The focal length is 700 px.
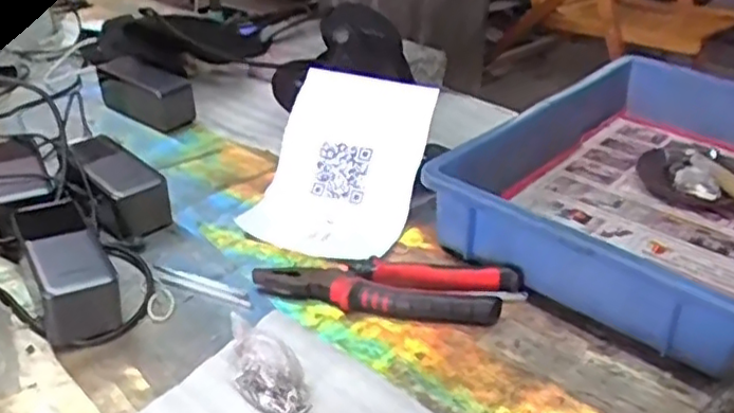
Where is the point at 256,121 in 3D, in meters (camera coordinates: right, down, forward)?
(-0.137, -0.106, 0.872)

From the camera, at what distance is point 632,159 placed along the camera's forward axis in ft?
2.700

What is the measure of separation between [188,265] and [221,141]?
22.8cm

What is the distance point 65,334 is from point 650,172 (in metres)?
0.602

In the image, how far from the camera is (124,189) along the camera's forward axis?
2.081 ft

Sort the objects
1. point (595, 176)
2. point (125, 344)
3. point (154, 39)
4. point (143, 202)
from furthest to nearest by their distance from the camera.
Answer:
point (154, 39) → point (595, 176) → point (143, 202) → point (125, 344)

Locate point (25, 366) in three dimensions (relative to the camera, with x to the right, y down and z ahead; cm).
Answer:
(-24.7, 11.6, 50.9)

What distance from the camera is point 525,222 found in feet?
1.800

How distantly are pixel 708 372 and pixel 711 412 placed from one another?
50mm

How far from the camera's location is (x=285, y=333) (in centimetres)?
54.8

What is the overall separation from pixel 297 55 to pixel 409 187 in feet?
1.092

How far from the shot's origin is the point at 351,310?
1.859 ft

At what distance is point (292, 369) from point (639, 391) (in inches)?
9.71

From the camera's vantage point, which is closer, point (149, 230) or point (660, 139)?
point (149, 230)

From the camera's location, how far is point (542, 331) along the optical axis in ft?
1.838

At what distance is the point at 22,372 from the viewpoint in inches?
19.89

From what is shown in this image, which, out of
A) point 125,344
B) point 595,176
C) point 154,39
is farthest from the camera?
point 154,39

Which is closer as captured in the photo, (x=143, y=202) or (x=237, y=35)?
(x=143, y=202)

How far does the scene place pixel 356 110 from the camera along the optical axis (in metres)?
0.703

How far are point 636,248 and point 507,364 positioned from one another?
0.226m

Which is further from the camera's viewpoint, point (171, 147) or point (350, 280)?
point (171, 147)

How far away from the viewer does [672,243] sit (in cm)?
66.2

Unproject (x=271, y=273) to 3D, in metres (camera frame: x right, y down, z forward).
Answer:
(-0.079, 0.056, 0.584)
